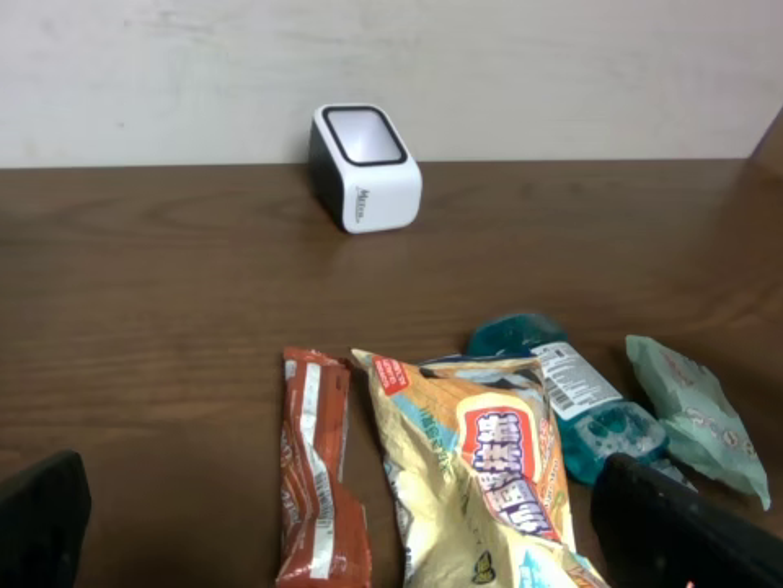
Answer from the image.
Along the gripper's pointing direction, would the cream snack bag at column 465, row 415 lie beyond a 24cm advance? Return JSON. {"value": false}
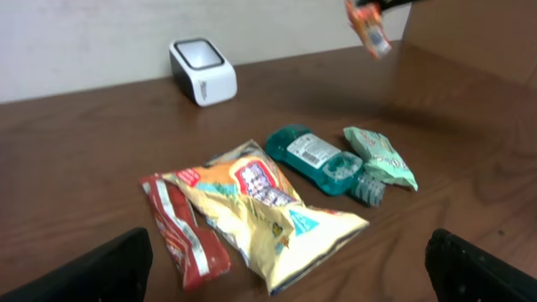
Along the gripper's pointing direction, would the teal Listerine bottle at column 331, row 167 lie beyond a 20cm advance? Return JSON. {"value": true}
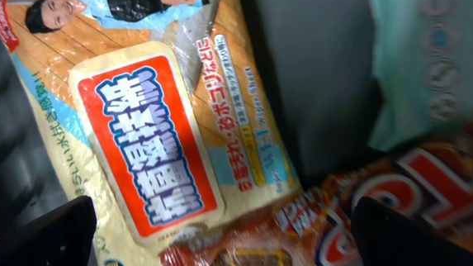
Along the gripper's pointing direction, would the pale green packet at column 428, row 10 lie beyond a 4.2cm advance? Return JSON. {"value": true}
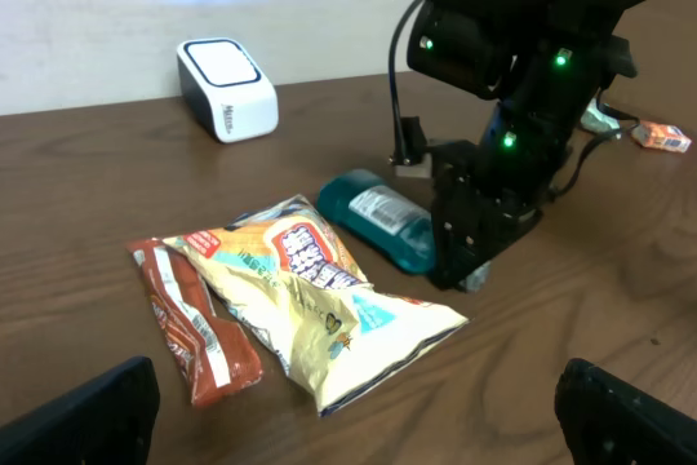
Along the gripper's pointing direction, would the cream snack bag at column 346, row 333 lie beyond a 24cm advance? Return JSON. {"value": false}
